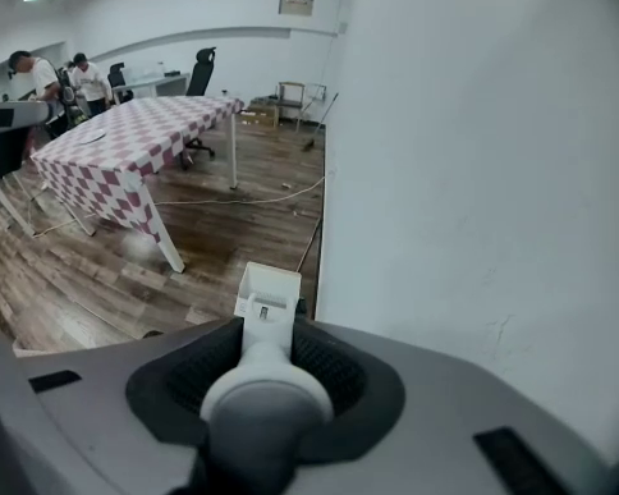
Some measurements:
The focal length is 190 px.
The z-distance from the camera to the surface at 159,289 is 89.8 cm.
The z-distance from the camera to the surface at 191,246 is 111.5 cm.
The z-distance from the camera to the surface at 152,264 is 96.9 cm.
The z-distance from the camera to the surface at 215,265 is 108.5 cm.
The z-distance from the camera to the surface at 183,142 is 64.7 cm.
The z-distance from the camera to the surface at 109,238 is 95.2 cm.
